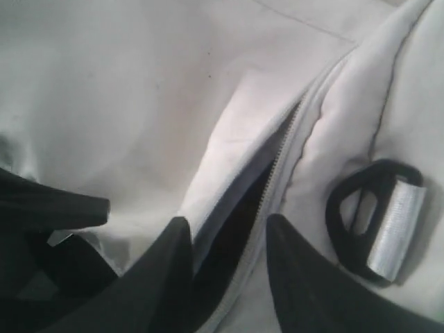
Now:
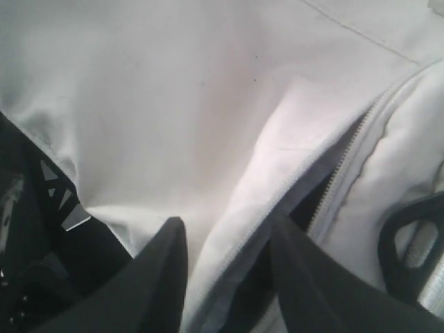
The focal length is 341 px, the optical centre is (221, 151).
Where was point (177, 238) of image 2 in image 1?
on the gripper
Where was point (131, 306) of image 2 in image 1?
on the gripper
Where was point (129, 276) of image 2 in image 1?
on the gripper
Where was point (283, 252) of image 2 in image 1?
on the gripper
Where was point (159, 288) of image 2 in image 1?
on the gripper
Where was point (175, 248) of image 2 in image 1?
on the gripper
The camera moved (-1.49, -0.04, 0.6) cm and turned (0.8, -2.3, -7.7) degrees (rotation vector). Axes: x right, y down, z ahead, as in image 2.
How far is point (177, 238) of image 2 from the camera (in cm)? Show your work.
Match in image 1: it moves with the camera, so can't triangulate
Depth ≈ 10.3 cm
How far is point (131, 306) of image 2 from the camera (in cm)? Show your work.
Match in image 1: it moves with the camera, so can't triangulate
Depth ≈ 6.8 cm
